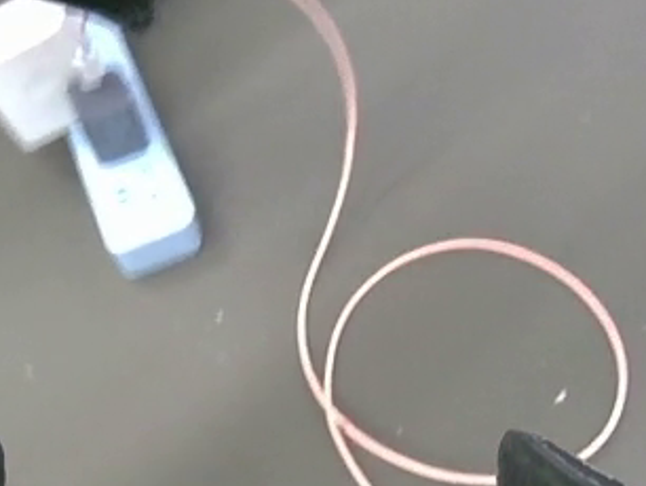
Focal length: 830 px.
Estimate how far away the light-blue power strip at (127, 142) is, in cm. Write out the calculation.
Real span: about 4.6 cm
Opposite edges: (76, 163), (162, 129)
Span in the image = sqrt((162 - 76)^2 + (163 - 129)^2) = 92 px
Distance = focal length * real span / span in the image = 830 * 4.6 / 92 = 41.5 cm
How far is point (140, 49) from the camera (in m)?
0.482
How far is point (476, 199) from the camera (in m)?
0.404
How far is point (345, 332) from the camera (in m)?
0.378
